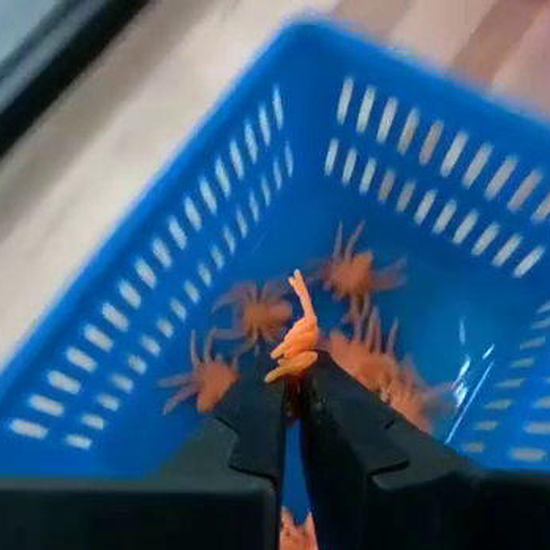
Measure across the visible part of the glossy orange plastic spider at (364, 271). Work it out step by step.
Real span ≈ 2.2 cm
Edge pixels: (333, 249), (388, 289)
Span in pixels = √((388 − 333)² + (289 − 249)²) = 68 px
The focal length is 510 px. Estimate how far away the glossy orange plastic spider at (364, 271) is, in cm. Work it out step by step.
Distance = focal length × real span / span in pixels = 510 × 2.2 / 68 = 16.5 cm
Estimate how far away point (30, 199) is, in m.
0.196
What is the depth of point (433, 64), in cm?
19.9
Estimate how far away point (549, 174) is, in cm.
12.8
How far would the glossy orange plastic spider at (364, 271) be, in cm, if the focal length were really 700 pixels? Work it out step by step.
Distance = focal length × real span / span in pixels = 700 × 2.2 / 68 = 22.6 cm
